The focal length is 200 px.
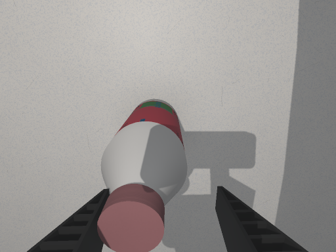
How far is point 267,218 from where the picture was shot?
0.300 meters

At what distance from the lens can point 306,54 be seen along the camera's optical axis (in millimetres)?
231

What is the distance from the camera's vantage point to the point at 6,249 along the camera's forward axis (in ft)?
1.039

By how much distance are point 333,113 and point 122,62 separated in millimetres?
273

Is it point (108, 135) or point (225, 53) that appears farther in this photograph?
point (108, 135)

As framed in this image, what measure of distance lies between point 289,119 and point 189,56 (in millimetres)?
153

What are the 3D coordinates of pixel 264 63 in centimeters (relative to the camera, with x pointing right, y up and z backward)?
(11.5, 7.4, -23.4)

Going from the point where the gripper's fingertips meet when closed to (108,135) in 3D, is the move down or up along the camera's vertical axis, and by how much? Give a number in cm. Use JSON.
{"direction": "up", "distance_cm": 3.0}

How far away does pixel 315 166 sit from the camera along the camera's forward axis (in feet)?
0.901

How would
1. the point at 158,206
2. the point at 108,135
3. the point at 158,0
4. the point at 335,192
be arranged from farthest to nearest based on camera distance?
the point at 335,192
the point at 108,135
the point at 158,0
the point at 158,206

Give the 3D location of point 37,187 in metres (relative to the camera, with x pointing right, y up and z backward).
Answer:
(-0.188, -0.088, -0.283)

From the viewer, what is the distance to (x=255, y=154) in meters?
0.269

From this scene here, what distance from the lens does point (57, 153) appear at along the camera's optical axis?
0.268 meters

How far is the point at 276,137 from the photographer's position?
0.262 meters

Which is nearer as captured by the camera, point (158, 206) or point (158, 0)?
point (158, 206)

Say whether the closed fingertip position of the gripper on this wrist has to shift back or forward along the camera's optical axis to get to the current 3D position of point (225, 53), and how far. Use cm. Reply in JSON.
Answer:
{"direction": "forward", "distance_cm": 11.7}

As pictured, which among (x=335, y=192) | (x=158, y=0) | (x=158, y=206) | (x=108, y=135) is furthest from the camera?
(x=335, y=192)

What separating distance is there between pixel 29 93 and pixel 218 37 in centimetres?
23.8

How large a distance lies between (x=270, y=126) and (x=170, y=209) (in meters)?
0.185

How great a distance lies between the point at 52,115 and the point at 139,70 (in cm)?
12.7

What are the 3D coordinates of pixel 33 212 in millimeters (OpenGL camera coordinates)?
(-203, -130, -296)

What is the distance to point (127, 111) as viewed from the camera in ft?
0.823

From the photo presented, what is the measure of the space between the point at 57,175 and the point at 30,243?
13.9 centimetres

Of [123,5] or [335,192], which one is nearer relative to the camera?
[123,5]

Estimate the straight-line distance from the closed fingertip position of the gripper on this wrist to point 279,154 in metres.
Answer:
0.219

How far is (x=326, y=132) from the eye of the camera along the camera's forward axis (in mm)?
260

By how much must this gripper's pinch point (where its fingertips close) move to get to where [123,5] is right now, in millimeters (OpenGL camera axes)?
(-46, 174, -102)
